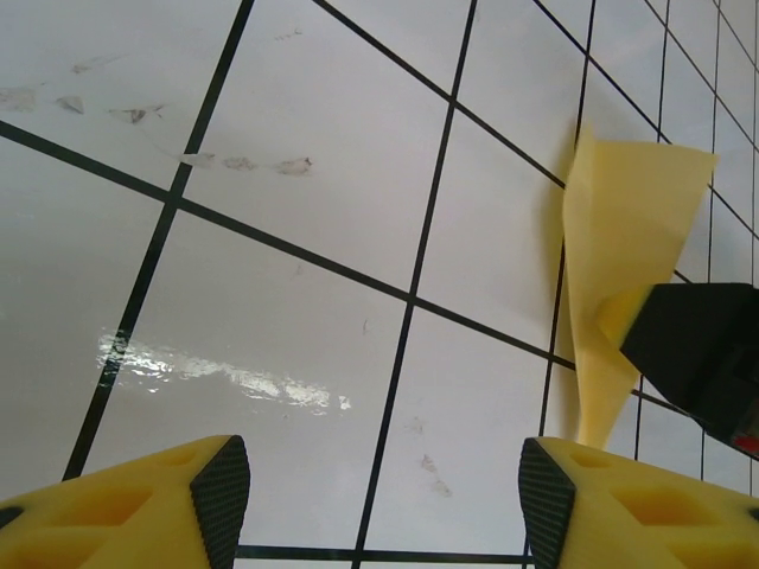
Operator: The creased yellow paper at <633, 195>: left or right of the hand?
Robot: Right
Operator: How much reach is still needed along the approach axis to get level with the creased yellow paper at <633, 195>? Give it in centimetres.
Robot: 20.3 centimetres
